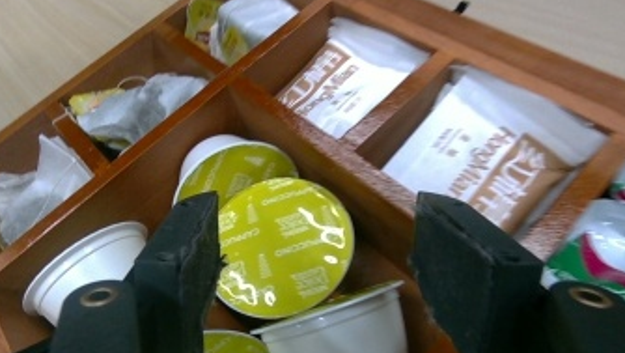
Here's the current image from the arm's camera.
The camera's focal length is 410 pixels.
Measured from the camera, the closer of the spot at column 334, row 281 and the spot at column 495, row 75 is the spot at column 334, row 281.
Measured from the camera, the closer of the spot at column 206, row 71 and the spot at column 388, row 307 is the spot at column 388, row 307.
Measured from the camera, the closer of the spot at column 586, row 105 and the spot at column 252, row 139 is the spot at column 586, row 105.
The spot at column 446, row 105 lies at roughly 15.5 cm from the camera.
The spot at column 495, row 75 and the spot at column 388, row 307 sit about 8.9 cm from each other.
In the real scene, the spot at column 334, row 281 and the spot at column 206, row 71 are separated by 10.6 cm, point to point.
